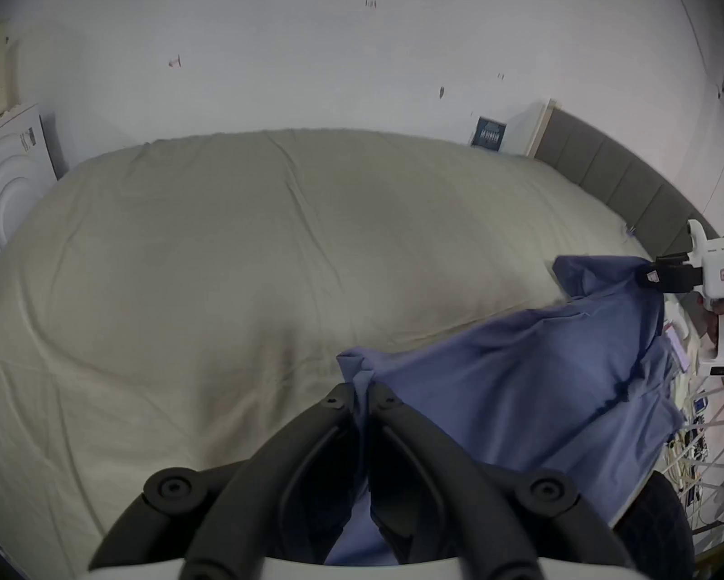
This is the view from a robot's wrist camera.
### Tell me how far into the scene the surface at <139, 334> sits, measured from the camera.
0.207 metres.

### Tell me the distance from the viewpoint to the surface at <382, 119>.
0.829 metres.

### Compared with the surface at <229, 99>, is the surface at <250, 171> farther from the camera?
No.

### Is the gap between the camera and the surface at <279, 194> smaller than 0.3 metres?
No.

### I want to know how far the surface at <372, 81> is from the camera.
0.709 metres.

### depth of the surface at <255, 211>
0.367 metres.

